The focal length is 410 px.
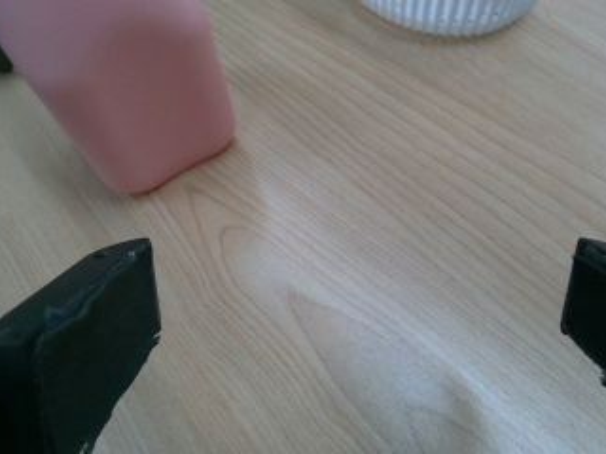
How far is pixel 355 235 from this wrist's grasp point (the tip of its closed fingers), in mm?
58

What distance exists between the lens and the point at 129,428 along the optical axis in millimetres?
138

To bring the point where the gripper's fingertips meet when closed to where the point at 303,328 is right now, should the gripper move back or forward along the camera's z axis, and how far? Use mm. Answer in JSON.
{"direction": "forward", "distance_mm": 39}

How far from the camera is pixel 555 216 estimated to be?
0.17 meters

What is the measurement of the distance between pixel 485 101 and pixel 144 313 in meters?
0.19

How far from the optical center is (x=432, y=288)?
0.504 ft

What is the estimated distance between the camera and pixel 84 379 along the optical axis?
64 mm

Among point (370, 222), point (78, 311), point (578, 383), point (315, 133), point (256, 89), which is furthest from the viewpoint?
point (256, 89)

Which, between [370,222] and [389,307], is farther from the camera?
[370,222]

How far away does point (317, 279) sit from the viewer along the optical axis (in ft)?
0.53

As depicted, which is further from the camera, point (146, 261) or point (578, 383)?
point (578, 383)

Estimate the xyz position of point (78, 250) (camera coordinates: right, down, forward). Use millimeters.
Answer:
(-95, 10, 178)

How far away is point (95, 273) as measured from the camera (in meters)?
0.07

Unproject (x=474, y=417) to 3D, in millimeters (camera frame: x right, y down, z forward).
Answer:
(55, 61, 129)

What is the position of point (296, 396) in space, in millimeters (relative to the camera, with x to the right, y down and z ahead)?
(-2, 57, 138)

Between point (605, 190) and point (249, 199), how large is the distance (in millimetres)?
155

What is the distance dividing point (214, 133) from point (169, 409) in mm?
113

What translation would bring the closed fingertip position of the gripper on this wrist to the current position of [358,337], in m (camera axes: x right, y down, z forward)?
(0.006, 0.033, 0.035)

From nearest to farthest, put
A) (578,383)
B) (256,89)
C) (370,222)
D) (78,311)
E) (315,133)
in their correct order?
1. (78,311)
2. (578,383)
3. (370,222)
4. (315,133)
5. (256,89)

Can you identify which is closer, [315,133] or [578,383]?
[578,383]

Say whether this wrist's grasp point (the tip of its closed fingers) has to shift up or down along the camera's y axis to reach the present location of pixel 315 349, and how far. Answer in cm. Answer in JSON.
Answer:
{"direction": "down", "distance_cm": 3.7}

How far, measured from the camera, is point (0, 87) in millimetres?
245

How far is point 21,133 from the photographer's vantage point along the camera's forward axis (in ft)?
0.73

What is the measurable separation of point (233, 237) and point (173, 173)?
0.04 m

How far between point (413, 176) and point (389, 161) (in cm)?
1.4

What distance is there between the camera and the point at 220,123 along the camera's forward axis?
183mm

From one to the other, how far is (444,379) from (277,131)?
5.30 inches
